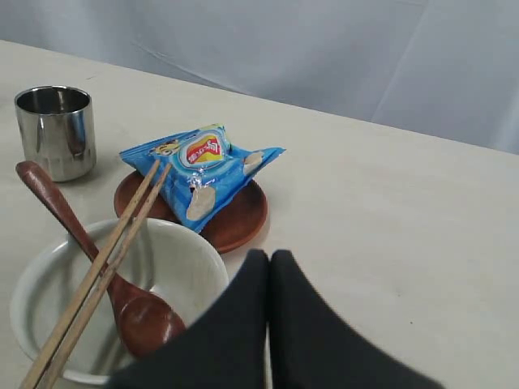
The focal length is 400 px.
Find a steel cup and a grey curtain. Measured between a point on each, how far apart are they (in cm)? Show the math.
Steel cup: pixel (56, 132), depth: about 38.2 cm
Grey curtain: pixel (324, 49), depth: about 85.0 cm
Difference in the image plane: about 40.4 cm
Depth difference = 85.0 - 38.2 = 46.8 cm
Total distance = sqrt(difference in the image plane^2 + depth difference^2) = sqrt(40.4^2 + 46.8^2) = 61.8 cm
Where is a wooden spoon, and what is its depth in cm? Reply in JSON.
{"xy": [90, 252], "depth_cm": 26.6}
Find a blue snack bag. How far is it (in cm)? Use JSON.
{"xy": [201, 166], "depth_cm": 38.2}
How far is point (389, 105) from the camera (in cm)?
87.1
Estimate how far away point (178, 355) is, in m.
0.063
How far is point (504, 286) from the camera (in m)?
0.400
